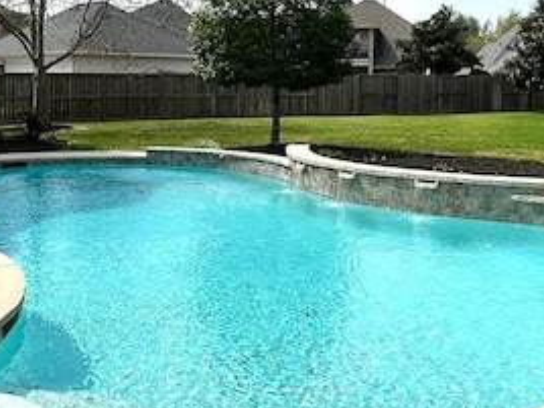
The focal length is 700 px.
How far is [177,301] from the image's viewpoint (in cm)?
665

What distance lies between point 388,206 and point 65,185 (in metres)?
5.67

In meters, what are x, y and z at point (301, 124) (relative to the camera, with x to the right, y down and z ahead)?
(0.95, -2.57, 22.26)

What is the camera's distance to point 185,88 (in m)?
25.1

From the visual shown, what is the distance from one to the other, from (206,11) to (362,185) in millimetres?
6930

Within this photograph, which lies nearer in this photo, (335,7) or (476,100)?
(335,7)

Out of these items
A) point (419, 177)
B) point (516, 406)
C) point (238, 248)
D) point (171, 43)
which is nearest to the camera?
point (516, 406)

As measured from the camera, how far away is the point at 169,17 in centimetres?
2880

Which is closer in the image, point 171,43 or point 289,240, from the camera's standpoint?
point 289,240

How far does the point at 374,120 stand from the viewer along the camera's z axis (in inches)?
947

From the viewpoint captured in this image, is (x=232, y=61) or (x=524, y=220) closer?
(x=524, y=220)

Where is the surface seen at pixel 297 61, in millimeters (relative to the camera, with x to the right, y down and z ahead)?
(576, -3239, 15563)

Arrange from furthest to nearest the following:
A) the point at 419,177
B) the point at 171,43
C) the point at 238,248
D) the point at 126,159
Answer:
1. the point at 171,43
2. the point at 126,159
3. the point at 419,177
4. the point at 238,248

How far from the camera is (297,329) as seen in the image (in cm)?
599

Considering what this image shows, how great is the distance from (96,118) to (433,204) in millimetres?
15981

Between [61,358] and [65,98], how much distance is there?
62.4 feet

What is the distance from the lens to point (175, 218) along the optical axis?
10.1 m

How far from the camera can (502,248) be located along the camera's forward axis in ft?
28.1

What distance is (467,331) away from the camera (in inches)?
234

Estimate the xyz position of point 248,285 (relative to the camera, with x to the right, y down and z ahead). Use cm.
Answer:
(-23, 78, 722)

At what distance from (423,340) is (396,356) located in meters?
0.43

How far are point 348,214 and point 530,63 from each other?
75.2ft

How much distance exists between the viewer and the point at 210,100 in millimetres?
25763
